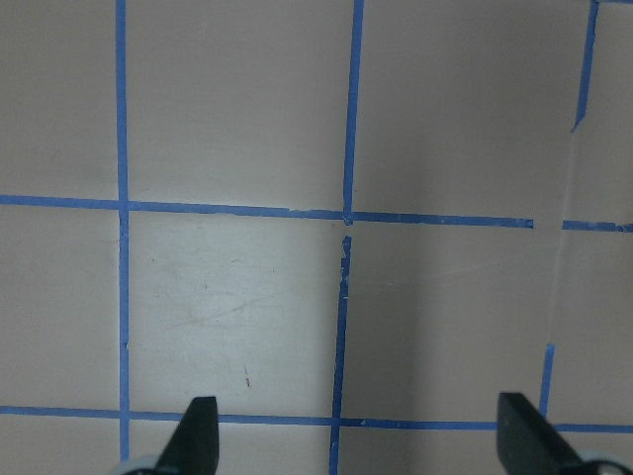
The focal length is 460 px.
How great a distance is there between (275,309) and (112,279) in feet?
0.593

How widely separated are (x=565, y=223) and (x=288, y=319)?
32.3cm

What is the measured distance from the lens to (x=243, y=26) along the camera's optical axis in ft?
1.533

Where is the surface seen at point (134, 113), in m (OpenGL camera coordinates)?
(-0.193, 0.131, -0.477)

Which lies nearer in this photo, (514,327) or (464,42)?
(464,42)

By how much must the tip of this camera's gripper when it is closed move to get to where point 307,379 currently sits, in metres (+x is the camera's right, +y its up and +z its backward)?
(-0.026, -0.102, -0.362)

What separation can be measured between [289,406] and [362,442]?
97 mm

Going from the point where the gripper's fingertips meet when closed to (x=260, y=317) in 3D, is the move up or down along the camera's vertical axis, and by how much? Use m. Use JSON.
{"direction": "down", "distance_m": 0.029}

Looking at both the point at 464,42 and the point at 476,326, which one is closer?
the point at 464,42

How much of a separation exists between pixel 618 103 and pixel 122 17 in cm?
52.5

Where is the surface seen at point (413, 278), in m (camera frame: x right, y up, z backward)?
(0.105, -0.043, -0.509)

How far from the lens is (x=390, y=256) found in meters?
0.505

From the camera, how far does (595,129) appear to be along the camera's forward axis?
0.490 meters

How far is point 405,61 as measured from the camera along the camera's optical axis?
1.561 feet

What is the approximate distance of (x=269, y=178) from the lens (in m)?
0.490

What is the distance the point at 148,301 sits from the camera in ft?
1.658

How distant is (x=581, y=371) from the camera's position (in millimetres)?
528

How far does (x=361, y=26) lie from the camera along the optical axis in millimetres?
470

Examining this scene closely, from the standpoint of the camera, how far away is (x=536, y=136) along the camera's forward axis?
489 millimetres

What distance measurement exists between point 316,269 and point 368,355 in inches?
4.54

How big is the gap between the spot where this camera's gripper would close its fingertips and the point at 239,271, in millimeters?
358

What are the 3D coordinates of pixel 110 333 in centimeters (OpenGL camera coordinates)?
(-23.2, -10.5, -50.9)

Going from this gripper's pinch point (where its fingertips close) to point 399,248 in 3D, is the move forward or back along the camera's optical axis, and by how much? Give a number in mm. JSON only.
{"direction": "forward", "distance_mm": 343}

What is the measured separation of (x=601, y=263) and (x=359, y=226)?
10.82 inches
